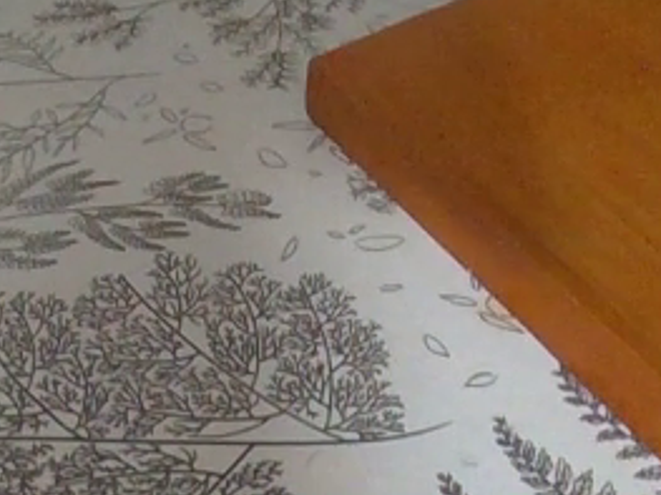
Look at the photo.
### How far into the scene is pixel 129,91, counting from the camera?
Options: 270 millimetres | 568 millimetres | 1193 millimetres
270 millimetres

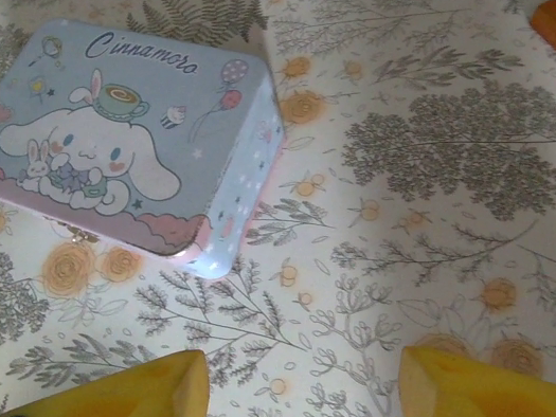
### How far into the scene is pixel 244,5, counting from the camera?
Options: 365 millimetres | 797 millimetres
365 millimetres

